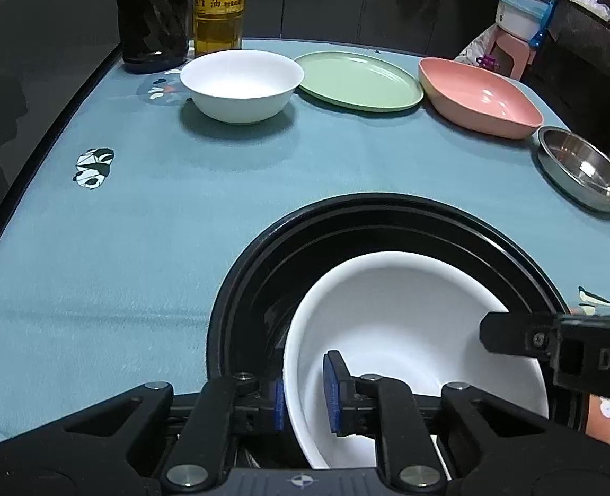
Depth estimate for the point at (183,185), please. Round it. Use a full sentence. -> The camera is separated from the point at (183,185) by 27cm.
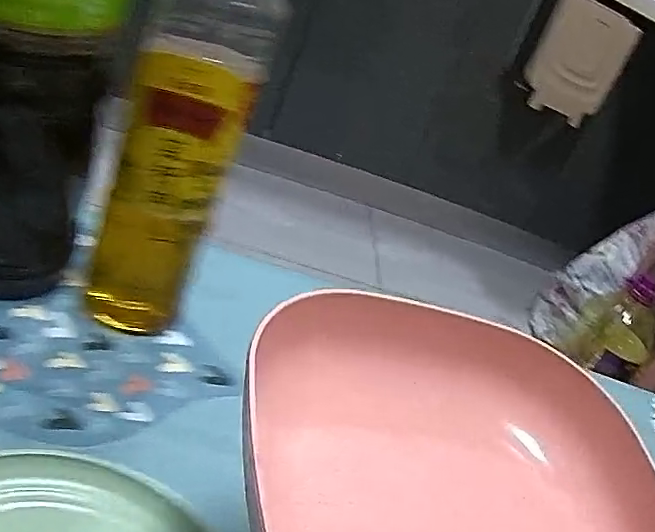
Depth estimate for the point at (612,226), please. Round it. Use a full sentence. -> The camera is separated from the point at (612,226) by 183cm.
